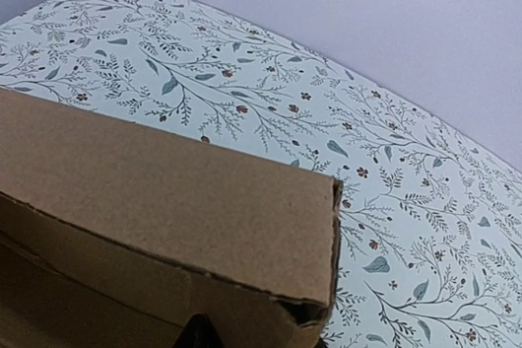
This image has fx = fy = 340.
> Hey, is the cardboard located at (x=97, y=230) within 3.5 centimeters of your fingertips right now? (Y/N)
N
